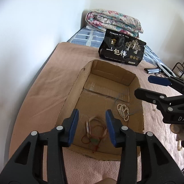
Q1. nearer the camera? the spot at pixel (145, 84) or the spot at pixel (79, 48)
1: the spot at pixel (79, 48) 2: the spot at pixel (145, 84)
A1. 2

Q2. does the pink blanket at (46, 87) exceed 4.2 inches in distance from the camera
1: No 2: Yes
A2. 2

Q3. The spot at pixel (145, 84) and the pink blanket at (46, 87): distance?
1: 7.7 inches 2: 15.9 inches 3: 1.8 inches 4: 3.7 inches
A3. 2

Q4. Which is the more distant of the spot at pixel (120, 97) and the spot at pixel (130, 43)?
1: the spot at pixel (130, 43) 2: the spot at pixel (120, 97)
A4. 1

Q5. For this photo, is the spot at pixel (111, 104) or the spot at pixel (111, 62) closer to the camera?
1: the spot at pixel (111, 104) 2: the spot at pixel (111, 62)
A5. 1

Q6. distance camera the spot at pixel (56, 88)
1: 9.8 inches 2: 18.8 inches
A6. 1

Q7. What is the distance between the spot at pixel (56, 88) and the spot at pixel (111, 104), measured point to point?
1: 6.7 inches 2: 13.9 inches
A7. 1

